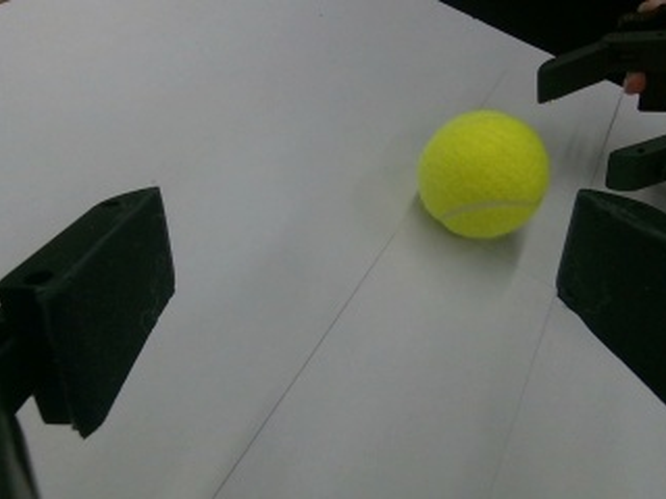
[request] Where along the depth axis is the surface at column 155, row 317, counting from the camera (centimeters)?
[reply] 8.9
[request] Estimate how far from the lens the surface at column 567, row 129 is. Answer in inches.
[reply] 13.4
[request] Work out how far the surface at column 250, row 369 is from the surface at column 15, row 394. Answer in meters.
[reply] 0.134
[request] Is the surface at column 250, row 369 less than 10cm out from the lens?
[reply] Nope.
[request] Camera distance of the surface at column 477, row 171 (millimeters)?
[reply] 213
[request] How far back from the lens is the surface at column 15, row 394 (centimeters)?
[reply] 6.2
